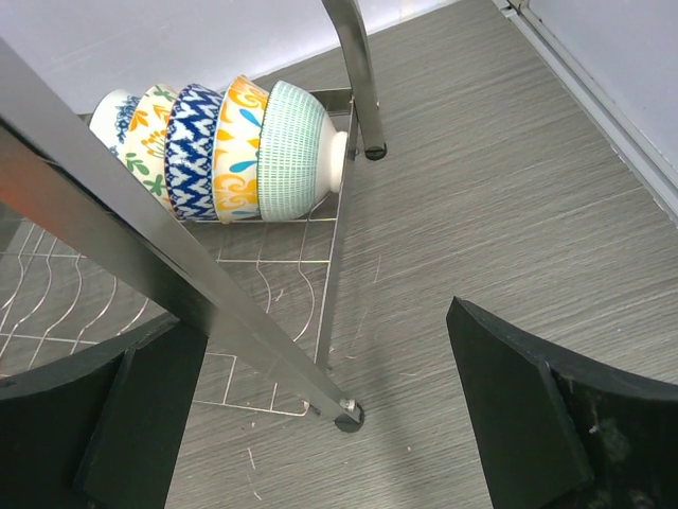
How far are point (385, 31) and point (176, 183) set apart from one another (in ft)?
1.160

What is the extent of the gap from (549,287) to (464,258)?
0.228 feet

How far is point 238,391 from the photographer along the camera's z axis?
0.350 meters

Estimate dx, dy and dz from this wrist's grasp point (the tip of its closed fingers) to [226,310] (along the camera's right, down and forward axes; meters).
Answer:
(-0.028, -0.003, -0.031)

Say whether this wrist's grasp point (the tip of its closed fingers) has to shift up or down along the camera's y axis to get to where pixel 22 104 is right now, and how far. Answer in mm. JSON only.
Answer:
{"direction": "up", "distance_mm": 40}

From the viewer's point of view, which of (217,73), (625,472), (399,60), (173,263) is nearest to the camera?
(625,472)

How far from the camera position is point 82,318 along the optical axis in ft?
1.389

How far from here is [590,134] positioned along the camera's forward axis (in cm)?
38.1

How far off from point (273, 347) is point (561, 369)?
10.1 centimetres

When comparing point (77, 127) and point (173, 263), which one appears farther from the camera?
point (173, 263)

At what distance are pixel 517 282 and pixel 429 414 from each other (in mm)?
127

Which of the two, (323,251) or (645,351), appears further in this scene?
(323,251)

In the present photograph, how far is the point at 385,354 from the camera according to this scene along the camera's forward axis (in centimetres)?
33.5

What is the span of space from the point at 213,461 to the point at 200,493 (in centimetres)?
2.4

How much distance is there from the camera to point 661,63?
373 millimetres

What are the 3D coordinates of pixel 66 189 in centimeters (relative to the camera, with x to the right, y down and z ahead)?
(-4.3, -1.1, 6.6)

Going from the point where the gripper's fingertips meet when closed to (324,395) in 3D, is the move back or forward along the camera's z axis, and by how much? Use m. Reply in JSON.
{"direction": "forward", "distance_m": 0.078}

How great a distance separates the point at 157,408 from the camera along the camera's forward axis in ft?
0.355

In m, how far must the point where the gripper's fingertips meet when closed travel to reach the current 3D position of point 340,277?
0.226

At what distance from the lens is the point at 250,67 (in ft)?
1.793

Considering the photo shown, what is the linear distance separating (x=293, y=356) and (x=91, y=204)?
121mm

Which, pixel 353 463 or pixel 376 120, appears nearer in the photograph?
pixel 353 463

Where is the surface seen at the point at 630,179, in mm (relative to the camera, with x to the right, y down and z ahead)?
(255, -68, 352)

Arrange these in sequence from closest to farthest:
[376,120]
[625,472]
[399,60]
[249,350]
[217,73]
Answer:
[625,472]
[249,350]
[376,120]
[399,60]
[217,73]

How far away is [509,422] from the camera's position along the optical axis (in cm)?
10.0

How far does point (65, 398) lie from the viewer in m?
0.072

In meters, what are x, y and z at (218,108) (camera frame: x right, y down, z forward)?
(-0.088, -0.116, 0.319)
